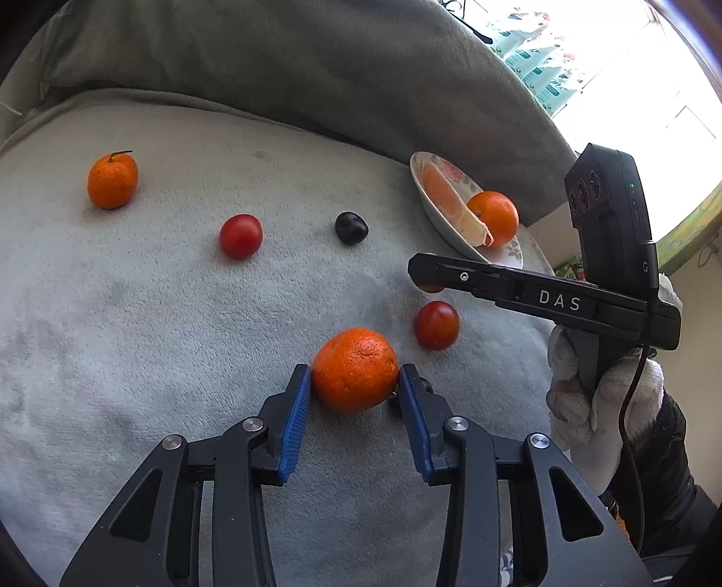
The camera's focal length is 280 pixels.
Question: Quick check: width of the dark round fruit located at (352, 229)?
Answer: For the dark round fruit located at (352, 229), the width is 2.4 centimeters.

Question: Give the depth of the dark round fruit located at (352, 229) relative to the camera.
Answer: Seen from the camera, the dark round fruit located at (352, 229) lies at a depth of 18.8 centimeters.

Question: Say the depth of the red cherry tomato located at (242, 233).
Answer: The photo places the red cherry tomato located at (242, 233) at a depth of 13.8 centimeters.

